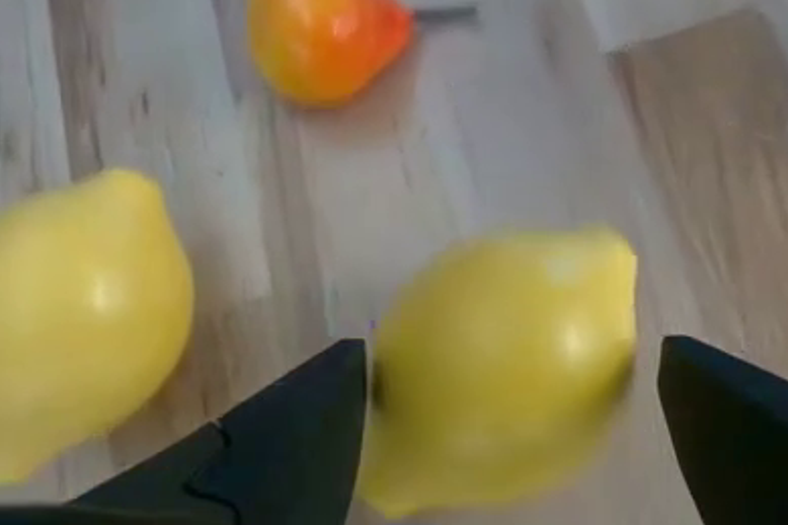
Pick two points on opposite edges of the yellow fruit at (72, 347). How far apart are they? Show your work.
Real span ≈ 4.6 cm
Opposite edges: (16, 203), (105, 431)
Span in pixels = √((105 − 16)² + (431 − 203)²) = 245 px
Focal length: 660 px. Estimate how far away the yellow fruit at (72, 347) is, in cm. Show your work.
Depth = focal length × real span ÷ span in pixels = 660 × 4.6 ÷ 245 = 12.4 cm
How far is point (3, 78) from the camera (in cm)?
17.1
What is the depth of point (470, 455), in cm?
9.7
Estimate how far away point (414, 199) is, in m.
0.15
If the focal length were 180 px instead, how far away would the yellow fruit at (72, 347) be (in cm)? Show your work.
Depth = focal length × real span ÷ span in pixels = 180 × 4.6 ÷ 245 = 3.4 cm
